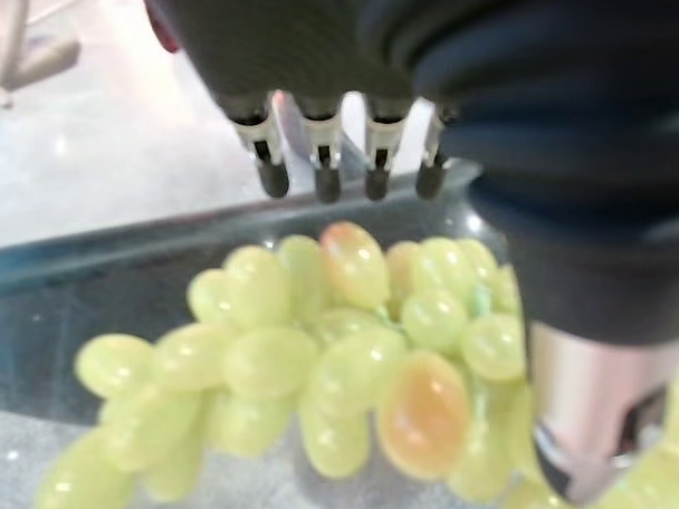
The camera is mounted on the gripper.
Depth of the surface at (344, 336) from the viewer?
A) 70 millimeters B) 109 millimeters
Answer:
B
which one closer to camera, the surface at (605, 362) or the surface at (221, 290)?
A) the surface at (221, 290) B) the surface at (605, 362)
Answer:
B
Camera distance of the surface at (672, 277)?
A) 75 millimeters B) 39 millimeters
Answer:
B
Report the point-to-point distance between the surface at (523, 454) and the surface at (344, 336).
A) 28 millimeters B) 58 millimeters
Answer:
B
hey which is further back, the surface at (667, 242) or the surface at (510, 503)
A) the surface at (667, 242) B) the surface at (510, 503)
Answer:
B
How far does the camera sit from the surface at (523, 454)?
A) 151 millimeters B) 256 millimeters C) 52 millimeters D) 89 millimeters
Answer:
D
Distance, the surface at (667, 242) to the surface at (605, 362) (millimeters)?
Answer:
18 millimeters
